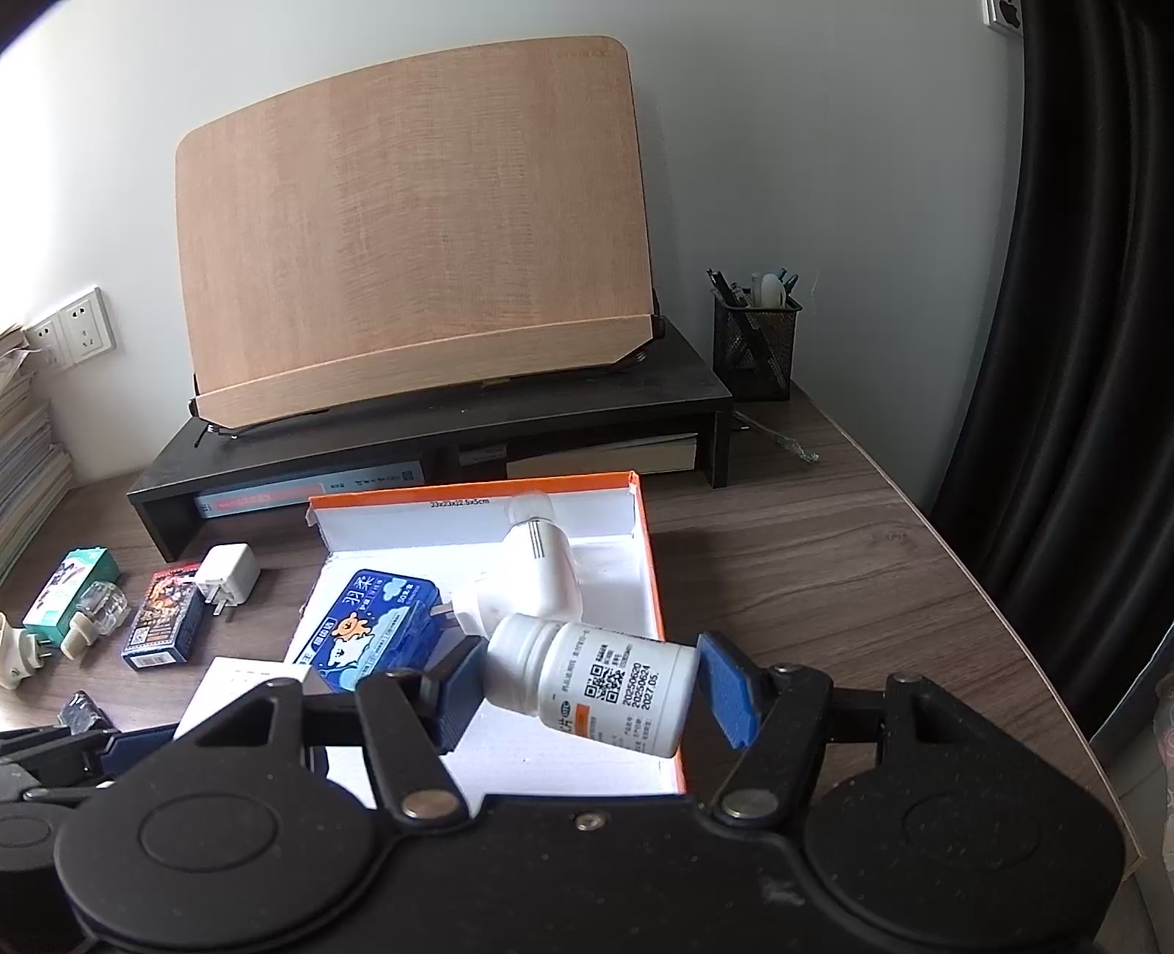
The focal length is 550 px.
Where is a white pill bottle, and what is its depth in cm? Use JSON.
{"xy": [596, 684], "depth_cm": 11.8}
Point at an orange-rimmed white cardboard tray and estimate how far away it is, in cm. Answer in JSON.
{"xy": [442, 534], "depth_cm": 36.6}
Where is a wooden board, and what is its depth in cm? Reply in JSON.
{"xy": [430, 220], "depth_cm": 35.4}
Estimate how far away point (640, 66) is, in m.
0.39
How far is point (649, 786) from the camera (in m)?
0.23
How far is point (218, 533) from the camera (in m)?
0.41
